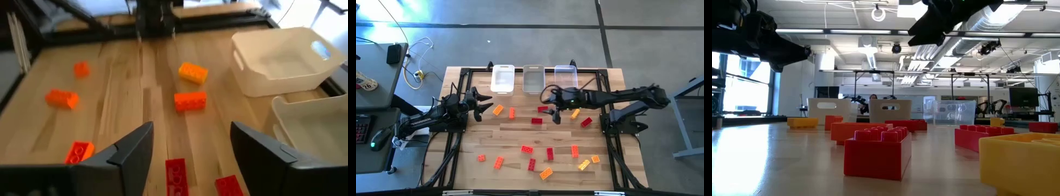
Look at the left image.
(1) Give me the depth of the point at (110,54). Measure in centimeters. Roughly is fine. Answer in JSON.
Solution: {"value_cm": 51}
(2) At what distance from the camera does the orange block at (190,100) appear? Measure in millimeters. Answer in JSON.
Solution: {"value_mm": 357}
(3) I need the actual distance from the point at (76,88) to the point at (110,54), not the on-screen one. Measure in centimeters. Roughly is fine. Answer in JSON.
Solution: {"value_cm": 14}
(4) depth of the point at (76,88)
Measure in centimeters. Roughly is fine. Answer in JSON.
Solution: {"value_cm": 43}
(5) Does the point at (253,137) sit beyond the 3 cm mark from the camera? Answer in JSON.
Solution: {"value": true}
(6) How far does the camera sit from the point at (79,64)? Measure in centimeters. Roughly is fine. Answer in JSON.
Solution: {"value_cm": 46}
